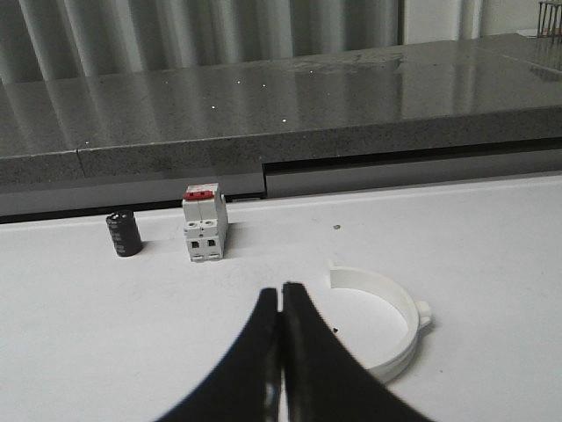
### Tell me whether the jaws would still fall short of the small black cylinder at (x=124, y=230) once pushed 200 mm along their axis.
yes

### Looking at the image, how far left or right of the fingertips is the small black cylinder at (x=124, y=230)?
175 mm left

